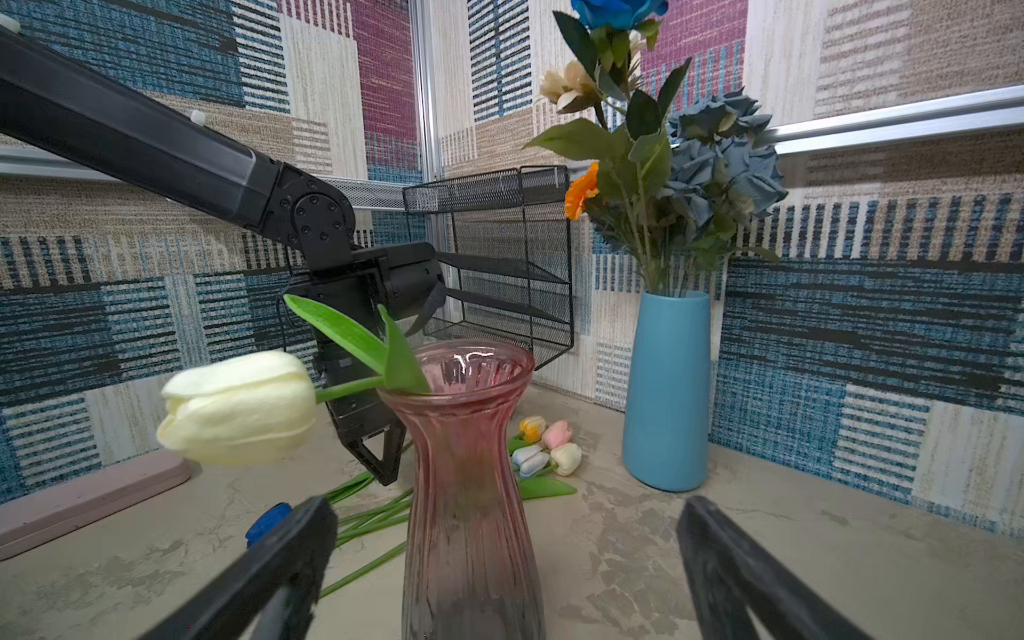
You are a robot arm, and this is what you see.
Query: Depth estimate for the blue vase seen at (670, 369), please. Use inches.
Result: 15.7 in, roughly.
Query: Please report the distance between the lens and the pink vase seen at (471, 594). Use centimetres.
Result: The depth is 21.3 cm.
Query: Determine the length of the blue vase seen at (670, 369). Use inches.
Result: Somewhere around 8.3 in.
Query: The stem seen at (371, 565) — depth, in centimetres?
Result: It's roughly 34.7 cm from the lens.
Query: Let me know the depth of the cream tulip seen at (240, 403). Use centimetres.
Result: Estimated at 11.4 cm.
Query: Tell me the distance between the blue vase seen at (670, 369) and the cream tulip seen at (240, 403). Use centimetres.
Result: It comes to 39.0 cm.
